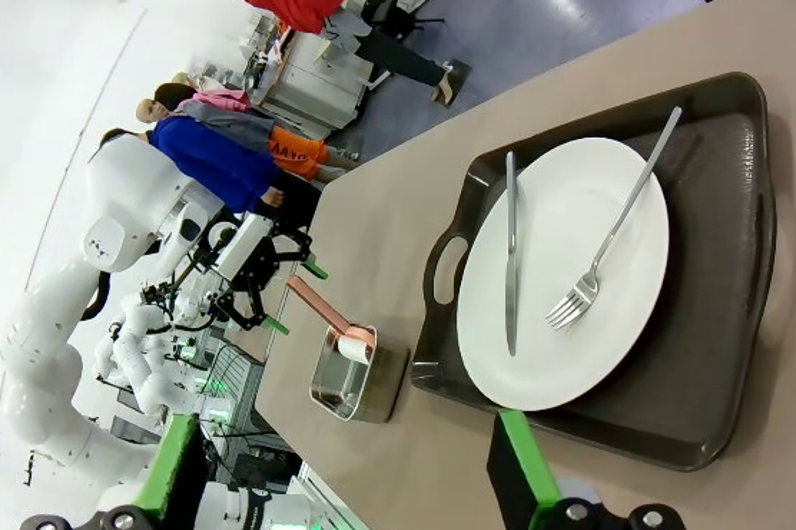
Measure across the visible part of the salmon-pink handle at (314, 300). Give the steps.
True size: about 10.5 cm
Edges: (290, 278), (347, 330)
Size in the image = sqrt((347 - 290)^2 + (330 - 278)^2) = 77 px
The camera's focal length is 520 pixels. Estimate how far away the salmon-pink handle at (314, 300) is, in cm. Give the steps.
Distance = focal length * true size / size in the image = 520 * 10.5 / 77 = 70.9 cm
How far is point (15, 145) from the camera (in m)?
3.866
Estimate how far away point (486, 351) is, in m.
0.497
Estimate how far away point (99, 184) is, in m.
0.581
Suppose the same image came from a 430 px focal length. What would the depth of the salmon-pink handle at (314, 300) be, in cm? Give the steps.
Distance = focal length * true size / size in the image = 430 * 10.5 / 77 = 58.6 cm
